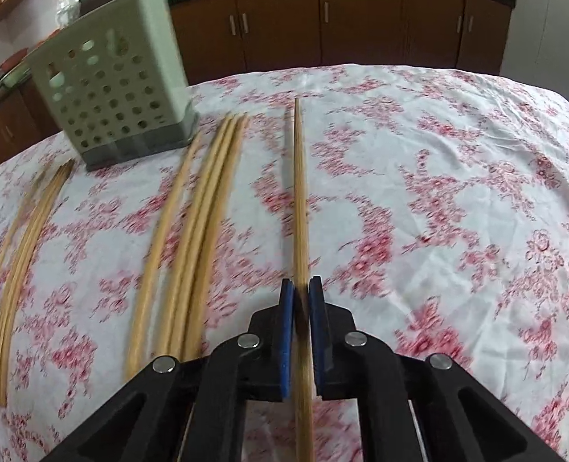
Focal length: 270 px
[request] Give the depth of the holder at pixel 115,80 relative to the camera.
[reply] 165 mm
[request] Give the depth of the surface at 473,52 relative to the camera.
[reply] 1063 mm
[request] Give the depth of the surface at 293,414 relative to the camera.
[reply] 100 mm
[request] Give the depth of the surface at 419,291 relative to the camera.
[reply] 126 mm
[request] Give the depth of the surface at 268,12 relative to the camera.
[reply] 983 mm
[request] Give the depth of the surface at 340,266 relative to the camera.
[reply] 142 mm
